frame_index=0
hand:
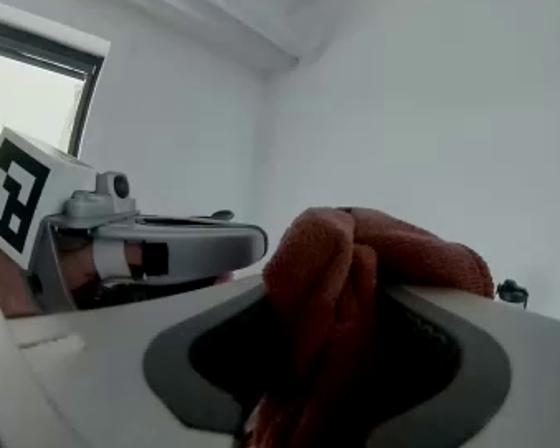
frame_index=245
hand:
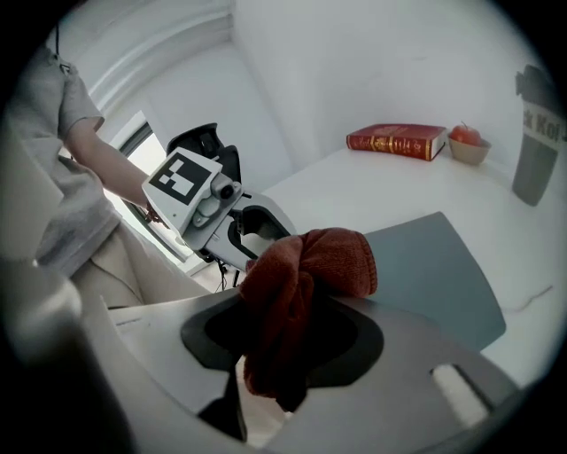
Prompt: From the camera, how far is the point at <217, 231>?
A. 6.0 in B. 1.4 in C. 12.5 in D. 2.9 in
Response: A

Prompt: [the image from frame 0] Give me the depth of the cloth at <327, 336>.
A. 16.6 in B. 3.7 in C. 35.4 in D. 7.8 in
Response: B

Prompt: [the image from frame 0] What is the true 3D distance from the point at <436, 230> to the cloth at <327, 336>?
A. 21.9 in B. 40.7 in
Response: B

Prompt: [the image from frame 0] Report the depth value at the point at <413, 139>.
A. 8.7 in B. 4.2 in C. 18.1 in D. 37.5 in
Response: D

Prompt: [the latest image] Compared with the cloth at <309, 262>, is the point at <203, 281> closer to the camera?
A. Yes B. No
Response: B

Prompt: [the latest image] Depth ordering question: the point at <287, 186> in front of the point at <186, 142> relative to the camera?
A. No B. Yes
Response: B

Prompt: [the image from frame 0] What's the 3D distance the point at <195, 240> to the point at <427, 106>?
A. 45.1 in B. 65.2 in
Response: A

